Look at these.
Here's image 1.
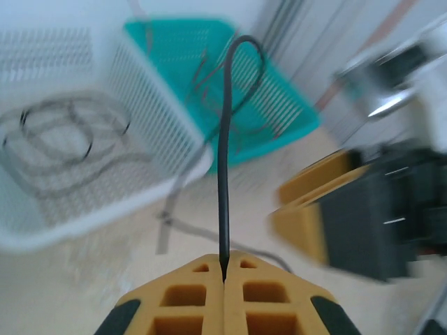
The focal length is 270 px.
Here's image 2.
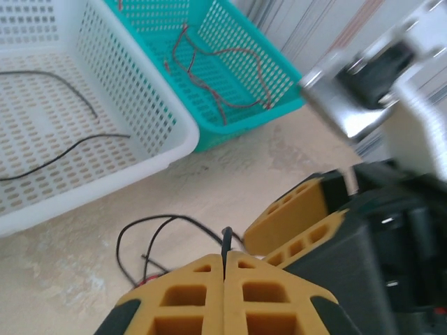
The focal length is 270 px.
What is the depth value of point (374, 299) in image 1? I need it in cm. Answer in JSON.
{"estimate_cm": 46.8}
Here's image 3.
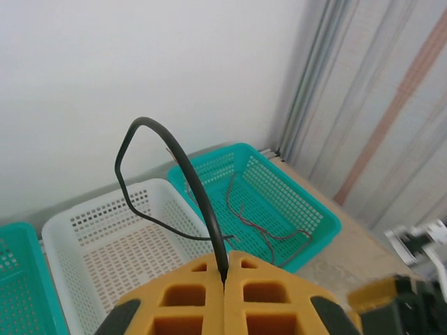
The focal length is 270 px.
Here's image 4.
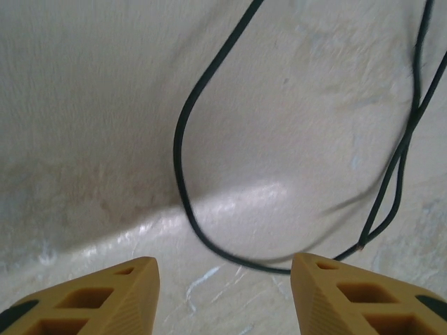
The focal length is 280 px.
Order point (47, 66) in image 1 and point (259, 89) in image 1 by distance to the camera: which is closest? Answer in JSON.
{"estimate": "point (47, 66) in image 1"}
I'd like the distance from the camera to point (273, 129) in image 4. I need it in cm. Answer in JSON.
{"estimate_cm": 12.7}
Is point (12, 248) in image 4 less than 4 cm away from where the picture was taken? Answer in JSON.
{"estimate": false}
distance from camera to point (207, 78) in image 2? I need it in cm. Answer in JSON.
{"estimate_cm": 55.1}
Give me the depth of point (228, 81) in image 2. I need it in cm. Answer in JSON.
{"estimate_cm": 57.0}
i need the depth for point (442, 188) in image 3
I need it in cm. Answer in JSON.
{"estimate_cm": 61.3}
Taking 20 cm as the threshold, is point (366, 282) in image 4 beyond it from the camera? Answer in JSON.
{"estimate": false}
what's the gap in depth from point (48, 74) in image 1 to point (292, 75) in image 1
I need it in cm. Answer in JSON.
{"estimate_cm": 33.7}
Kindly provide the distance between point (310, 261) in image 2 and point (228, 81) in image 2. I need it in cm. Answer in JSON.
{"estimate_cm": 51.4}
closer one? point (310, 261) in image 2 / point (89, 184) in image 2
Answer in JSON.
{"estimate": "point (310, 261) in image 2"}
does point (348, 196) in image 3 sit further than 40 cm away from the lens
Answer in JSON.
{"estimate": true}
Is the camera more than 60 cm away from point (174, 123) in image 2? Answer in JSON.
{"estimate": false}
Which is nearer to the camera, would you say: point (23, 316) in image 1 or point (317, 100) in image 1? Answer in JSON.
{"estimate": "point (23, 316) in image 1"}
